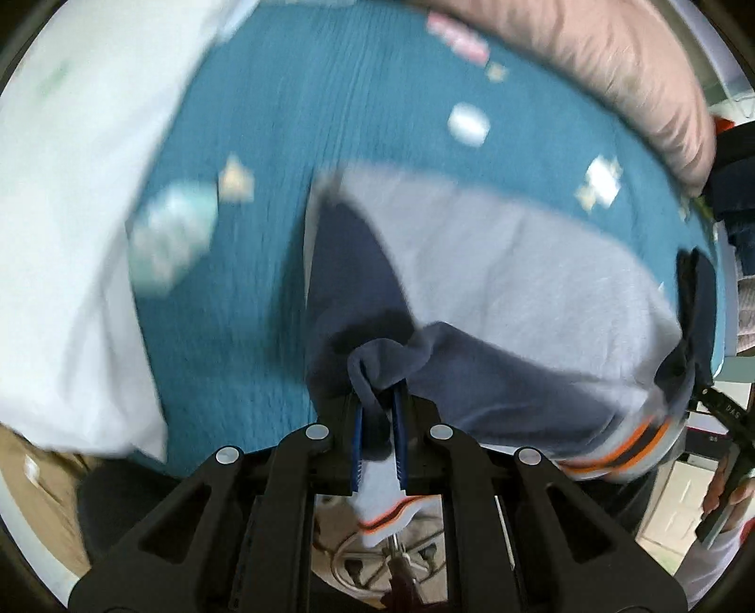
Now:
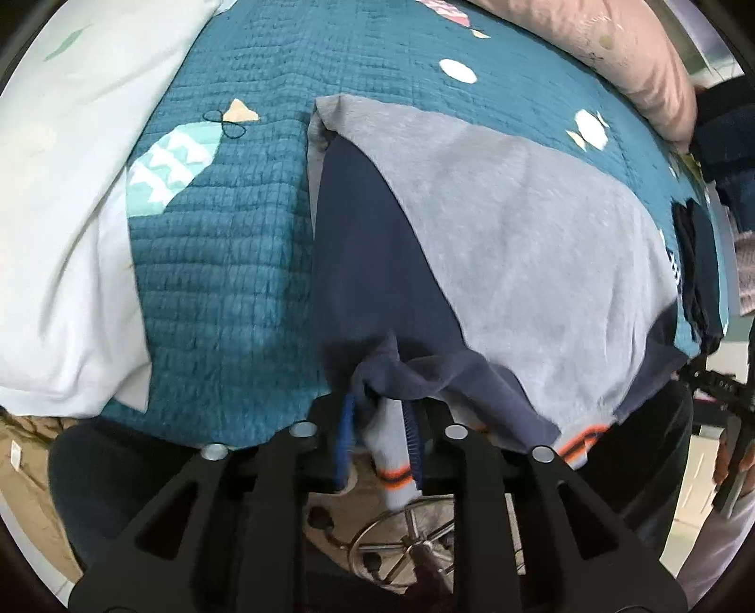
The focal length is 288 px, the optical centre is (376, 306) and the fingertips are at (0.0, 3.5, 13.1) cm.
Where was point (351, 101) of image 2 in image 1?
[349, 169]
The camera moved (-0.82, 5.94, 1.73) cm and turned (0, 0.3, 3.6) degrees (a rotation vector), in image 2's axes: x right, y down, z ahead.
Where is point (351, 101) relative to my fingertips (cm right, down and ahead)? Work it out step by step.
Match in image 1: (349, 169)
Lens distortion: too large to triangulate
Depth by eye ≈ 16.1 cm
Right of the camera ≈ -1.7 cm
Down from the camera ≈ -14.1 cm
From the fingertips = (right, down, depth) − fingertips = (-1.7, -14.1, 16.1) − (0.0, 3.5, 13.1) = (-1.7, -17.6, 3.0) cm
Between the fingers? no
